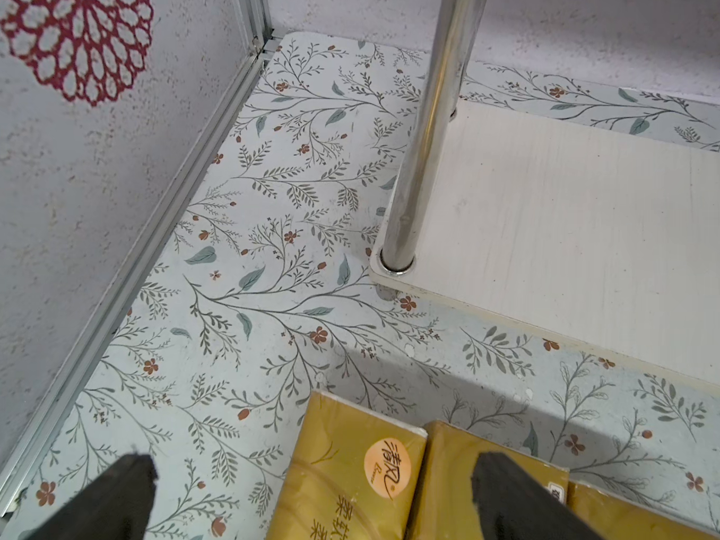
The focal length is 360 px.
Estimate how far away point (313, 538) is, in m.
0.21
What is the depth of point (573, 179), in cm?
30.5
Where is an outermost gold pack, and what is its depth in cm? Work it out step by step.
Location: (334, 537)
Edges: (281, 489), (405, 529)
Size in pixels = sqrt((405 - 281)^2 + (529 - 489)^2) = 130 px
True size: about 7.8 cm
Depth = focal length * true size / size in pixels = 360 * 7.8 / 130 = 21.6 cm
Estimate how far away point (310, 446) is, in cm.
23.1
